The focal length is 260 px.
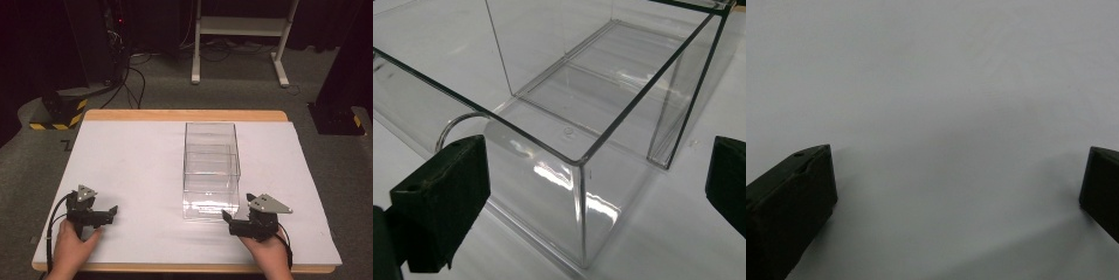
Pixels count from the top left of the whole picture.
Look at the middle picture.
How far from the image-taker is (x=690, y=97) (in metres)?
0.130

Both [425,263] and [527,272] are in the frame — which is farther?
[527,272]

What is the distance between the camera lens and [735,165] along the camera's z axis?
76 millimetres

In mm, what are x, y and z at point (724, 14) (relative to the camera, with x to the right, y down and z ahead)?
(66, -50, 100)

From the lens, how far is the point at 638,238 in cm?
15.4

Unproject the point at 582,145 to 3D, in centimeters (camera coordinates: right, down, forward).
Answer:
(1.8, 0.5, 20.6)

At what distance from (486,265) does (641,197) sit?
0.104 m

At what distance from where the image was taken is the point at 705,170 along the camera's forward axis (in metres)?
0.180

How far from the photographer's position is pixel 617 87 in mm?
248

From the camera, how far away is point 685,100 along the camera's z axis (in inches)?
5.10

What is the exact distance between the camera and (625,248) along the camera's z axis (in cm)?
15.1

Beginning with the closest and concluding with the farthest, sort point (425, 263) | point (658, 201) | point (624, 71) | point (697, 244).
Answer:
point (425, 263)
point (697, 244)
point (658, 201)
point (624, 71)

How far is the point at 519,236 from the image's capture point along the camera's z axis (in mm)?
163

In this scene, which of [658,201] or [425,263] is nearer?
[425,263]

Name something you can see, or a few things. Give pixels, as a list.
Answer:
- clear plastic box (582, 175)

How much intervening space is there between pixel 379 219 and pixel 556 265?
11.1 centimetres

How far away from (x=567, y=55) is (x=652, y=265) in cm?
20.7

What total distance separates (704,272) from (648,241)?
0.108ft
